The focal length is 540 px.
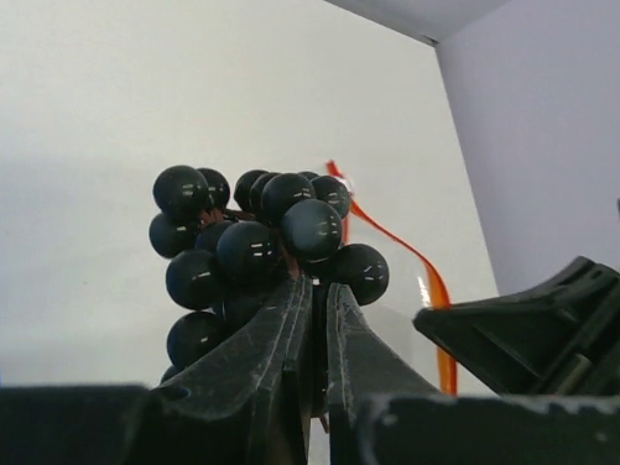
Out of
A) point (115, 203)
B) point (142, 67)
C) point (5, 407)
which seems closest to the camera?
point (5, 407)

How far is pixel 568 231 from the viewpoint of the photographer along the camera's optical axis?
0.85 m

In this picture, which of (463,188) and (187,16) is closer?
(187,16)

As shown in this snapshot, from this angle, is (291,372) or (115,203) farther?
(115,203)

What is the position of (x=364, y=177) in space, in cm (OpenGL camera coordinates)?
(7.6, 7.6, -74.0)

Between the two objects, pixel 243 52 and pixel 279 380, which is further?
pixel 243 52

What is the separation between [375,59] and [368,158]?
19.0 centimetres

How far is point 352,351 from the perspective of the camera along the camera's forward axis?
0.09 meters

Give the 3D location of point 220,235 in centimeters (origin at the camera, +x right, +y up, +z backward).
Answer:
(-2.6, -0.1, -16.1)

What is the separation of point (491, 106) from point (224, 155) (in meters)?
0.57

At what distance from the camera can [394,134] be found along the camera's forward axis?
0.82 metres

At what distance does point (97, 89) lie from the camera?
505mm

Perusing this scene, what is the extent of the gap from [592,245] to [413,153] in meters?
0.32

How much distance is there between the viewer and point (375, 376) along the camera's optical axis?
8.1cm

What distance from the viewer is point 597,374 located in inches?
11.52

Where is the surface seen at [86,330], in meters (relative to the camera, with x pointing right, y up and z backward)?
(-0.179, -0.079, -0.439)

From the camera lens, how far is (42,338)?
416mm

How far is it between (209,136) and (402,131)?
0.37 meters

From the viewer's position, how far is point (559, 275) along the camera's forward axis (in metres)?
0.34

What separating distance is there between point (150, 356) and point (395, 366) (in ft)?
1.38

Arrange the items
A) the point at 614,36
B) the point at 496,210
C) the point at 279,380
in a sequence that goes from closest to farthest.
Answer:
the point at 279,380, the point at 614,36, the point at 496,210

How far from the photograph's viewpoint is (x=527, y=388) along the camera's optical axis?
0.32m

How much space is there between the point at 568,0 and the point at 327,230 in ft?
2.95
